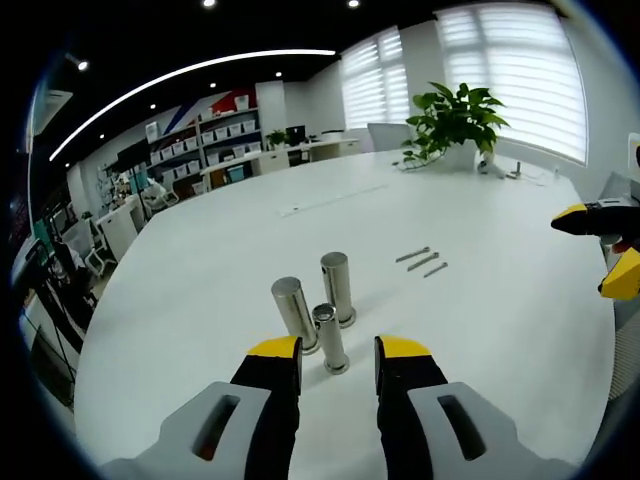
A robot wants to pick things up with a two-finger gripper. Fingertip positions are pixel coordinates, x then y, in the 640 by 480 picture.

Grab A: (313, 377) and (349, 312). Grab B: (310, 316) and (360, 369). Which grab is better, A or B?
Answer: A

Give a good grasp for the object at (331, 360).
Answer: [[310, 355], [346, 327]]

